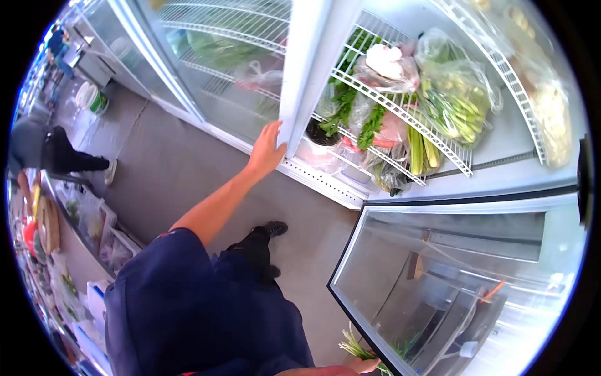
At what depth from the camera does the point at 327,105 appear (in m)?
0.547

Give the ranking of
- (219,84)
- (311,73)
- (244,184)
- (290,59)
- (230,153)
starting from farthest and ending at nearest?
(230,153) > (219,84) > (244,184) > (311,73) > (290,59)

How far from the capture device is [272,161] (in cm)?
45.5

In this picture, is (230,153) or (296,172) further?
(230,153)

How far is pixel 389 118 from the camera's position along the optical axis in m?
0.540

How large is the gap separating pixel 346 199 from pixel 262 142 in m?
0.877

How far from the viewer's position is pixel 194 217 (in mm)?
339

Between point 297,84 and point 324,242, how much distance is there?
4.275 ft

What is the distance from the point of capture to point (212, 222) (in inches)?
14.00

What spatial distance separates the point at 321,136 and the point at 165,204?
1668mm

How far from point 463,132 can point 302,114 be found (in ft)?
1.532

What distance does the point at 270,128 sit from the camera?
468 millimetres

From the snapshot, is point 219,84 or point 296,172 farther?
point 296,172

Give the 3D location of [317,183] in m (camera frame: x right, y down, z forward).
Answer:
(0.111, 0.006, 1.195)

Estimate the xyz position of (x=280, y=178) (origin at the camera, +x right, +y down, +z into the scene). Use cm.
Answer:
(-13.3, -3.2, 137.5)

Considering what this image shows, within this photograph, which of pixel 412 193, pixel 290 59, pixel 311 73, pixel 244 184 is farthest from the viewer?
pixel 412 193

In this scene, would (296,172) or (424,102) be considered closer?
(424,102)

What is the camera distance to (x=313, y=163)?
95.0cm

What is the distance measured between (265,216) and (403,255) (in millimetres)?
1197

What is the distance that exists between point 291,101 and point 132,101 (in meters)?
2.063

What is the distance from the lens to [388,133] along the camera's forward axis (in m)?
0.553

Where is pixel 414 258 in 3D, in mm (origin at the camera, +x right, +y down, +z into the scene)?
(1054, 688, 1435)

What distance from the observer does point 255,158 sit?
438 millimetres
